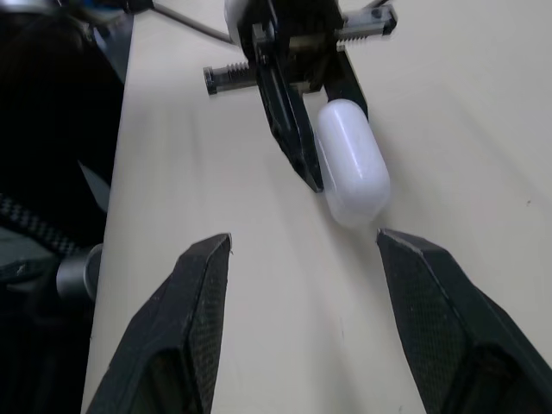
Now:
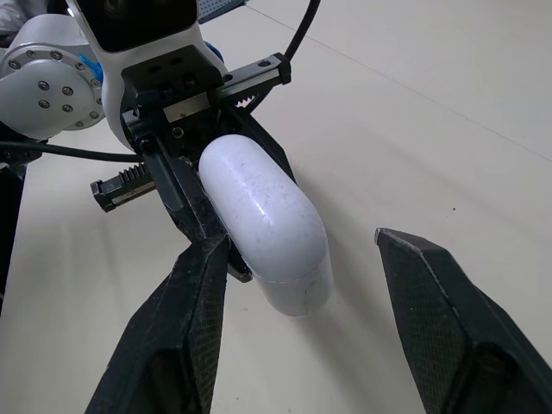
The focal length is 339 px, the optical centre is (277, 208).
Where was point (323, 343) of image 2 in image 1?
[358, 261]
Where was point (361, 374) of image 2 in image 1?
[383, 293]
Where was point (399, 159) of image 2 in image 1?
[481, 118]
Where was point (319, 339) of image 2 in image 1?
[355, 257]
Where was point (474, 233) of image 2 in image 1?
[528, 208]
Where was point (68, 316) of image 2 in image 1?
[147, 181]
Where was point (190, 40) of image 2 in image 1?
out of view
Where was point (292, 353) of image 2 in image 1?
[330, 261]
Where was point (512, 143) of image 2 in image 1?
out of view
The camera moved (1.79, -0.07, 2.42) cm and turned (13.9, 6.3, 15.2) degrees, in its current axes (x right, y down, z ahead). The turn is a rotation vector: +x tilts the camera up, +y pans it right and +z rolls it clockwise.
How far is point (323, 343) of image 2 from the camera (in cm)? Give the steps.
Match in image 1: (358, 261)
Lens distortion: small
Without the rotation = (358, 261) rotated by (-13.9, -6.3, -15.2) degrees = (346, 327)
Shift in x = 346 - 323 = 23 px
Pixels from centre = 346 - 277 = 69 px
Depth = (focal length × move right - pixels from centre × move ahead) / shift = (339 × 1.79 - 69 × 2.42) / 23 = (606.81 - 166.98) / 23 = 439.83 / 23 = 19.1 cm
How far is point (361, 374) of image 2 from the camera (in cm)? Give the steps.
Match in image 1: (383, 293)
Lens distortion: small
Without the rotation = (383, 293) rotated by (-13.9, -6.3, -15.2) degrees = (381, 354)
Shift in x = 381 - 361 = 20 px
Pixels from centre = 381 - 277 = 104 px
Depth = (focal length × move right - pixels from centre × move ahead) / shift = (339 × 1.79 - 104 × 2.42) / 20 = (606.81 - 251.68) / 20 = 355.13 / 20 = 17.8 cm
